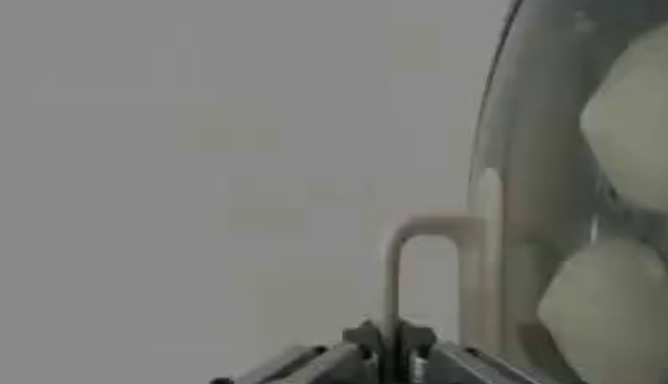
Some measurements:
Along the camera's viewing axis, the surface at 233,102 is 0.458 m out.
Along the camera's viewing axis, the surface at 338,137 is 0.454 m out.
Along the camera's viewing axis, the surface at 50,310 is 0.450 m out.
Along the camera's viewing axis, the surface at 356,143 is 0.453 m out.
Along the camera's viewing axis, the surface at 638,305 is 0.246 m out.
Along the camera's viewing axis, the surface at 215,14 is 0.470 m out.
